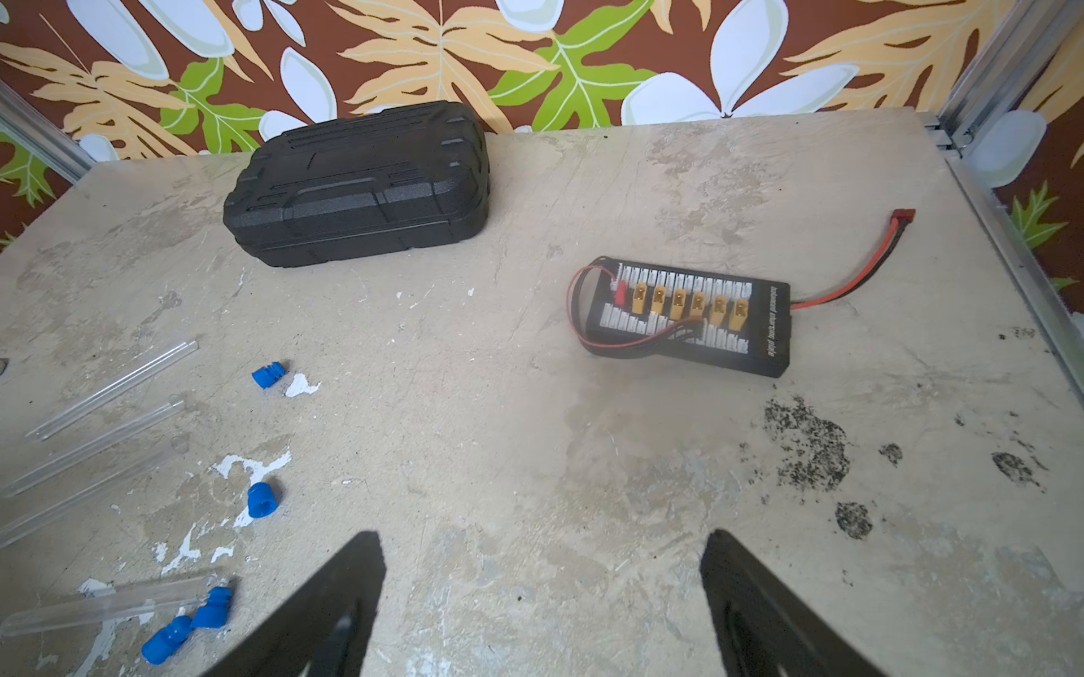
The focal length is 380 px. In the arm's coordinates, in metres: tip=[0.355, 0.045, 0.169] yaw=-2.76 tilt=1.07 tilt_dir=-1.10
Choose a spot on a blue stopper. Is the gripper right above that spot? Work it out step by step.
Blue stopper: pixel (261, 497)
Where the gripper would land: (584, 589)
Gap right in the image ≈ -0.223 m
Gap up in the image ≈ 0.051 m
Image right, in the arm's axes = (cos(yaw), sin(yaw)) = (cos(-2.76), sin(-2.76)) = (-0.928, -0.372)
Image up, in the arm's axes = (-sin(yaw), cos(yaw)) = (0.372, -0.928)
Move = gap right * image right + gap up * image up = -0.223 * (-0.928, -0.372) + 0.051 * (0.372, -0.928) = (0.226, 0.036) m
New position = tip + move = (0.355, 0.045) + (0.226, 0.036) = (0.581, 0.081) m
Length of the move = sqrt(0.226^2 + 0.036^2) = 0.229 m
Lined up (within 0.02 m)? 0.229 >= 0.02, so no
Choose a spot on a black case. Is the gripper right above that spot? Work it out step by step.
Black case: pixel (374, 184)
Where the gripper would land: (584, 589)
Gap right in the image ≈ -0.163 m
Gap up in the image ≈ 0.283 m
Image right, in the arm's axes = (cos(yaw), sin(yaw)) = (cos(-2.76), sin(-2.76)) = (-0.928, -0.372)
Image up, in the arm's axes = (-sin(yaw), cos(yaw)) = (0.372, -0.928)
Move = gap right * image right + gap up * image up = -0.163 * (-0.928, -0.372) + 0.283 * (0.372, -0.928) = (0.257, -0.202) m
New position = tip + move = (0.355, 0.045) + (0.257, -0.202) = (0.612, -0.157) m
Length of the move = sqrt(0.257^2 + (-0.202)^2) = 0.327 m
Lined up (within 0.02 m)? 0.327 >= 0.02, so no
